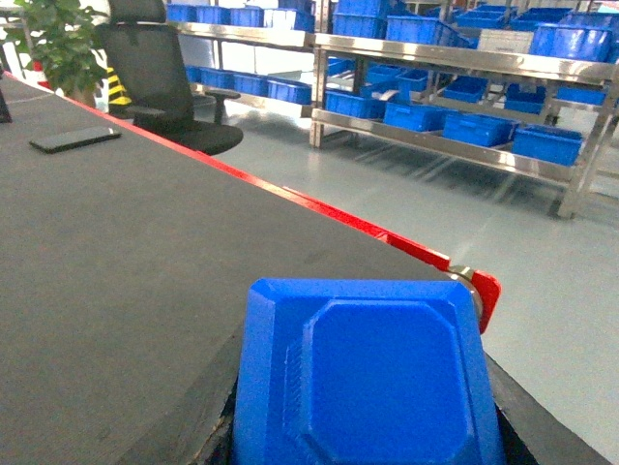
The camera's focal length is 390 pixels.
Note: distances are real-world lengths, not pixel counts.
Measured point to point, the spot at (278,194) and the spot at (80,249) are 32cm apart.
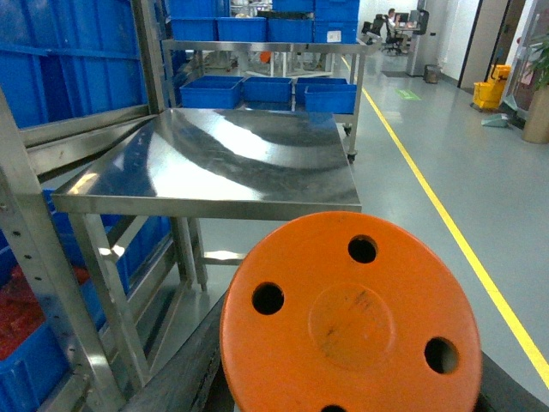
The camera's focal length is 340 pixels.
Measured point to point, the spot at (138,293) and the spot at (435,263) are 116cm apart.
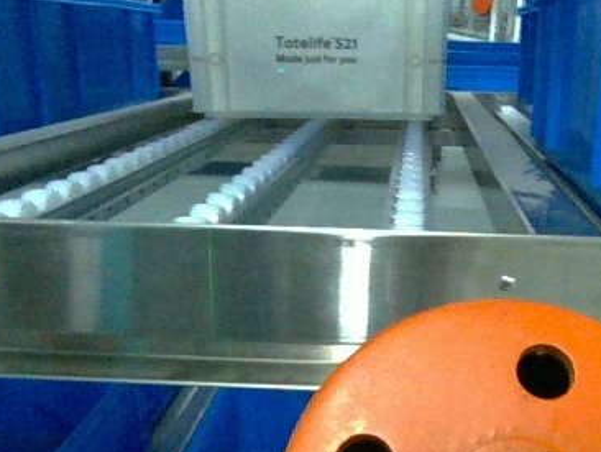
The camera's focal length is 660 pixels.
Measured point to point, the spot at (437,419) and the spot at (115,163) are 67cm apart.
